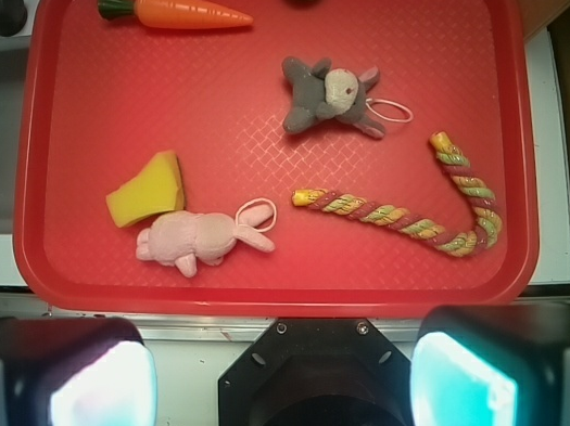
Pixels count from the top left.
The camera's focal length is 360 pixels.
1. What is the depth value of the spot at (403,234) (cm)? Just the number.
28.9
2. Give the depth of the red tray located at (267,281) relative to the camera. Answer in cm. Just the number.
28.9
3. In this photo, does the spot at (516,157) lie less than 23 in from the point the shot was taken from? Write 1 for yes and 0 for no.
1
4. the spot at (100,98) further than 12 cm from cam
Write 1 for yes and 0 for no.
1
